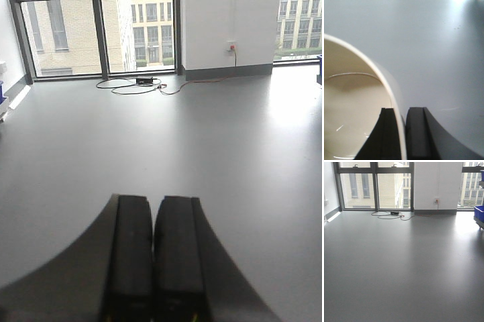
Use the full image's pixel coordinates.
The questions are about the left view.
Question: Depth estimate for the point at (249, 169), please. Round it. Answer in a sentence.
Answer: From where the picture was taken, the point at (249, 169) is about 1.8 m away.

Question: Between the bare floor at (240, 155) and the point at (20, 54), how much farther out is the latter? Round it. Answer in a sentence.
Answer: Subtracting the depth of the bare floor at (240, 155) from that of the point at (20, 54) gives 1.4 m.

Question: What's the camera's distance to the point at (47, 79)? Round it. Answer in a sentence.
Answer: The image puts the point at (47, 79) at a depth of 3.5 m.

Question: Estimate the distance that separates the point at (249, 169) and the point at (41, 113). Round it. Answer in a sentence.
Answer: The point at (249, 169) and the point at (41, 113) sit about 1.8 m from each other.

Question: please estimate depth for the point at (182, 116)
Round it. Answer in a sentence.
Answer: The distance from the camera to the point at (182, 116) is 2.5 m.

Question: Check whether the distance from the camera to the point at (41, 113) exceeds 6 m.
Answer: no

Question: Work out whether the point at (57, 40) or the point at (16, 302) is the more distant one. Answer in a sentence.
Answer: Of the point at (57, 40) and the point at (16, 302), the more remote from the camera is the point at (57, 40).

